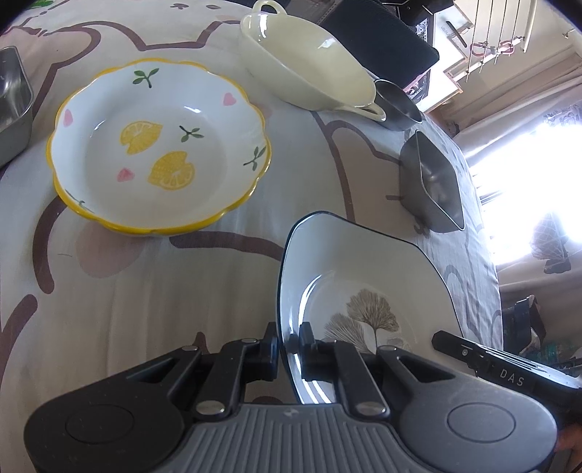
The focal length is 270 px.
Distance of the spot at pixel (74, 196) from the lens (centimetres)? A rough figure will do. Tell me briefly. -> The camera sees the spot at pixel (74, 196) at a depth of 11 cm.
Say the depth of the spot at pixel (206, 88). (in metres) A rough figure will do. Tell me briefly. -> The estimated depth of the spot at pixel (206, 88) from the camera is 0.17 m.
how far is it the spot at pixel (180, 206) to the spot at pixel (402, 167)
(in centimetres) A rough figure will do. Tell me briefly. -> From the spot at pixel (180, 206) to the spot at pixel (402, 167) it is 29 cm.
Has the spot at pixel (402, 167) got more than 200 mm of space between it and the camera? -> Yep
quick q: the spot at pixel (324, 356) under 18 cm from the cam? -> Yep
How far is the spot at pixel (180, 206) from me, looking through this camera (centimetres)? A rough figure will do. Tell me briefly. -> The distance from the camera to the spot at pixel (180, 206) is 17 cm.
